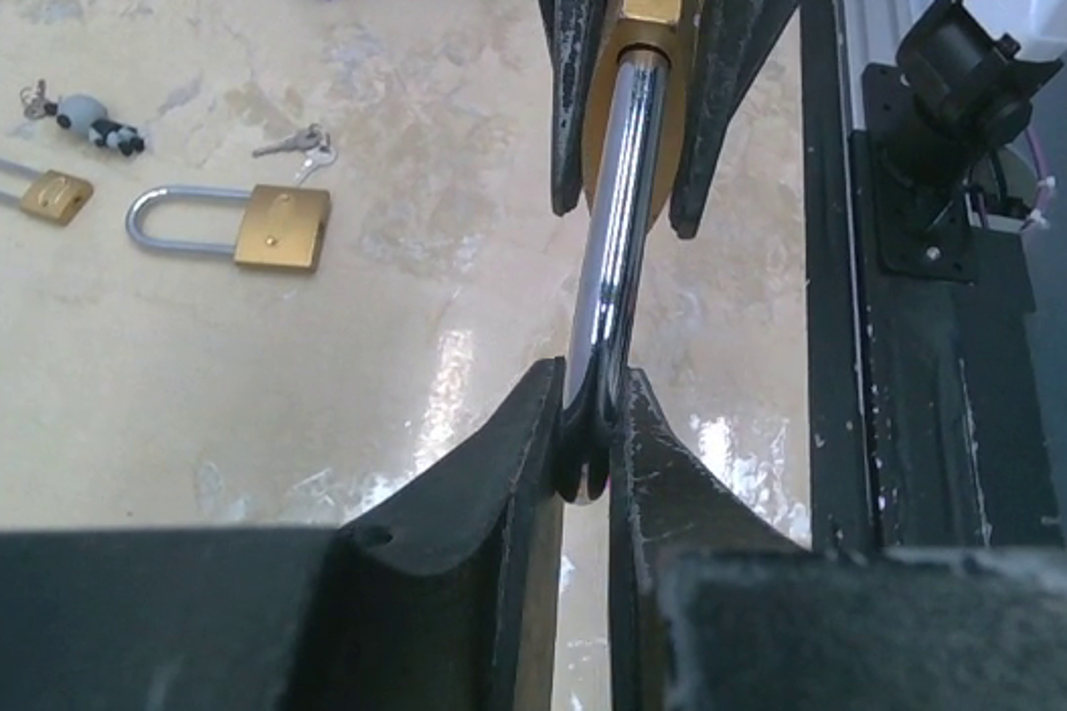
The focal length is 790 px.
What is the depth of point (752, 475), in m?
0.46
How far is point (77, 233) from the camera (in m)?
0.47
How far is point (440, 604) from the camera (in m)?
0.05
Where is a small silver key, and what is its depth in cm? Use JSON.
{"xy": [306, 138], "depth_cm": 53.3}
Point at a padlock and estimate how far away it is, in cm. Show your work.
Location: (284, 219)
Endpoints: (126, 216), (322, 231)
Size in the image = sqrt((322 - 126)**2 + (231 - 216)**2) = 197 px
Real size ~ 11.9 cm
Depth = focal length * real size / size in the image = 790 * 11.9 / 197 = 47.7 cm
